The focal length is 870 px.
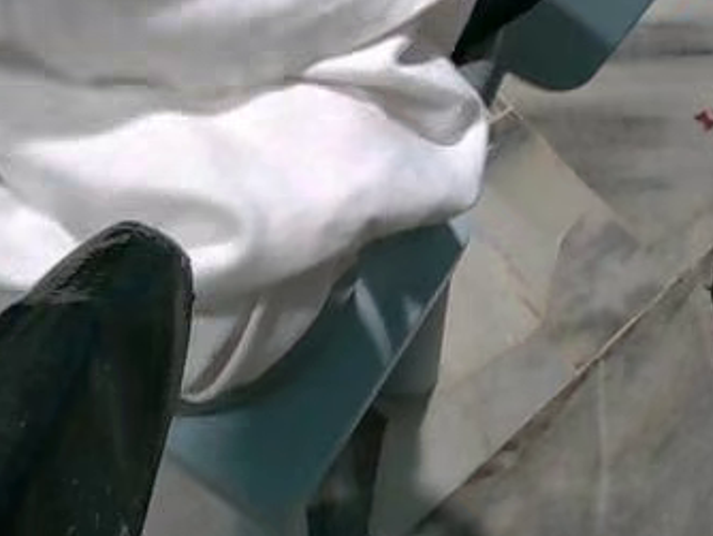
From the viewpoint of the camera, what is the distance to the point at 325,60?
0.30 meters

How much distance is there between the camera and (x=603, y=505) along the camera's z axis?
0.90m

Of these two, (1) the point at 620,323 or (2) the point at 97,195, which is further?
(1) the point at 620,323

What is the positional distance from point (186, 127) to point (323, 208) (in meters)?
0.05

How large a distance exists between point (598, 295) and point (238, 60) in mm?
800

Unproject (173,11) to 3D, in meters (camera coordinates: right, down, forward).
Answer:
(-0.060, -0.084, 0.282)

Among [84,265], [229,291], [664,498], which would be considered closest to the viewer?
[84,265]

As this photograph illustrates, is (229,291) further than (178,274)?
Yes

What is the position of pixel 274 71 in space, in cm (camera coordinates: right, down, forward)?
(-2.8, -6.7, 29.5)

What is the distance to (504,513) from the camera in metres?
0.88

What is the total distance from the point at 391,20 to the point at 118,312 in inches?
9.87

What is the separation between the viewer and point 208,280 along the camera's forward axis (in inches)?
10.10

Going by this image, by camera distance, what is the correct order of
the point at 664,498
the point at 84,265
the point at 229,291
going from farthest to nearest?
1. the point at 664,498
2. the point at 229,291
3. the point at 84,265

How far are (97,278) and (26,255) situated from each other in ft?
0.65

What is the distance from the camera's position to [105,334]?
7.4 centimetres

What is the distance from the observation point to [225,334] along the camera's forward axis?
10.68 inches

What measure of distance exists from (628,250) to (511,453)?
1.001ft

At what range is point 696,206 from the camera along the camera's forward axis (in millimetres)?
1095

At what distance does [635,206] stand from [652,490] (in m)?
0.35

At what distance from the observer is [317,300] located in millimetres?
288

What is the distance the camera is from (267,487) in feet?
1.92

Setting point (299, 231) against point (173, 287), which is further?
point (299, 231)

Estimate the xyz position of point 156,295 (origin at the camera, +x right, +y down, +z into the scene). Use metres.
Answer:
(-0.020, 0.003, 0.089)
